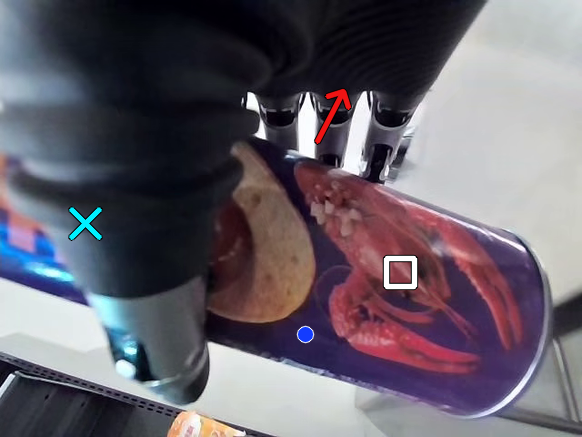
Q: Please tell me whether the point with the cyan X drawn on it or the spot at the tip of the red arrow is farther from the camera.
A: The spot at the tip of the red arrow
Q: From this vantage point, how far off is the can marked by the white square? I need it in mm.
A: Approx. 93 mm
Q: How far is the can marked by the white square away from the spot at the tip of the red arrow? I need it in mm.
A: Approx. 60 mm
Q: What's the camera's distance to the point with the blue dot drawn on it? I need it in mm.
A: Approx. 90 mm
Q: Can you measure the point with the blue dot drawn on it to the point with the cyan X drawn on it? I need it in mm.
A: Approx. 69 mm
